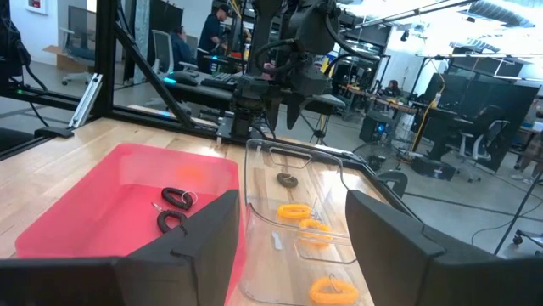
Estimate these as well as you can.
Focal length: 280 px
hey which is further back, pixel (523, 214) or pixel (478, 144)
pixel (478, 144)
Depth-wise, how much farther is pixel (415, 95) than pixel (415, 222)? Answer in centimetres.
470 centimeters
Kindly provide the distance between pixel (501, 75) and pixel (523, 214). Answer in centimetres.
229 centimeters
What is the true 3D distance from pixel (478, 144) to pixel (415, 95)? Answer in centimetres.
124 centimeters
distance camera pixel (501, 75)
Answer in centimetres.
429 centimeters
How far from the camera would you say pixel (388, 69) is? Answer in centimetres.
489 centimeters
